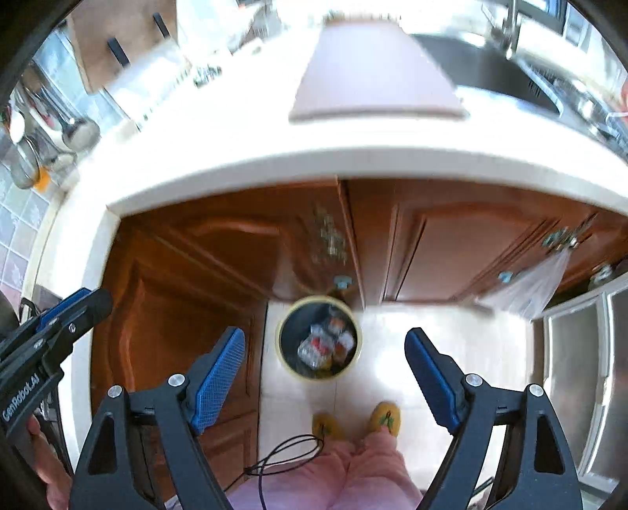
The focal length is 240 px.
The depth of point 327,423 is 70.4 cm.
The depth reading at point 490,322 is 72.5 cm.
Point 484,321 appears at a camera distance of 73.1 cm.
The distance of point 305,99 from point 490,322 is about 90.9 cm.
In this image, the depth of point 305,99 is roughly 22.2 cm.
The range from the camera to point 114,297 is 29.2 cm.
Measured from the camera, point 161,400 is 6.1 cm away.
